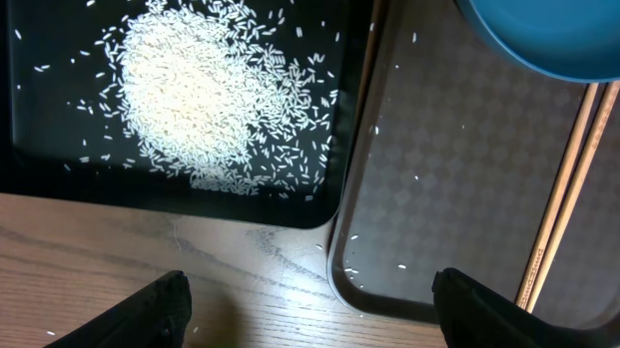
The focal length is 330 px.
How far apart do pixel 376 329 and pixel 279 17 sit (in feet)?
0.92

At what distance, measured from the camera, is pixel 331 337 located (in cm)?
30.0

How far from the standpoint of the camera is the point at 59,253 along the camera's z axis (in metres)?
0.27

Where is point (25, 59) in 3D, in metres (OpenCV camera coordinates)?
(-0.213, -0.086, 0.240)

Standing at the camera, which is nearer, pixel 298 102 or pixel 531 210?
pixel 298 102

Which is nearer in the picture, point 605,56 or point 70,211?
point 605,56

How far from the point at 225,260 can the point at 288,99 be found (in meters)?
0.15

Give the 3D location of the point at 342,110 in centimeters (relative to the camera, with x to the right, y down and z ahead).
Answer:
(2.6, -5.0, 25.5)

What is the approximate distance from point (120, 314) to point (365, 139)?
0.22 meters

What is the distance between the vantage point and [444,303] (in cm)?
8.5

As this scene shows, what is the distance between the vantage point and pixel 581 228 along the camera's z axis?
284 millimetres

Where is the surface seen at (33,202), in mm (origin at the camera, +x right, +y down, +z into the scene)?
(-227, 24, 264)

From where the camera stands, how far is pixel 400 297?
0.956ft

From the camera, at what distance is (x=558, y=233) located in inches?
11.17

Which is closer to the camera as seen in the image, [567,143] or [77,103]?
[77,103]

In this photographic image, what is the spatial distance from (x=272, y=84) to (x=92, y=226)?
0.630ft

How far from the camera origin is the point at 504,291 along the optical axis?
29.4cm

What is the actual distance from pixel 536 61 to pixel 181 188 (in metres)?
0.29

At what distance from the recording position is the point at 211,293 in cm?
28.7

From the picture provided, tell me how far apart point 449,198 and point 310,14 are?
186 mm

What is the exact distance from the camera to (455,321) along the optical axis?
0.08 metres
